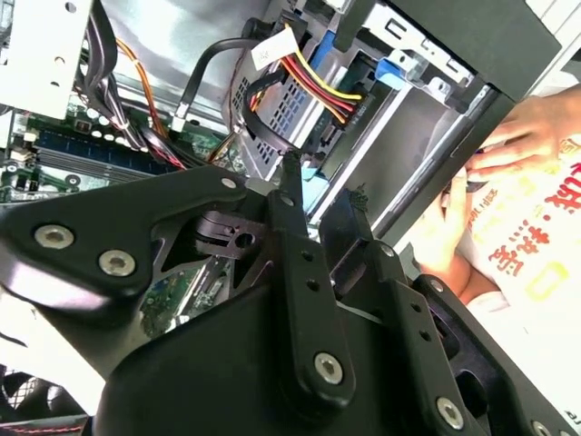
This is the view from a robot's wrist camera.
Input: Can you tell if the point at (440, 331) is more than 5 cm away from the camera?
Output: yes
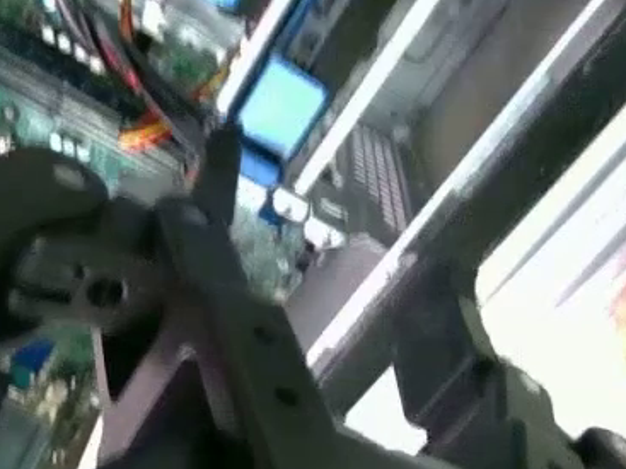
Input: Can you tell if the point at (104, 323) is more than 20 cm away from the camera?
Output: no
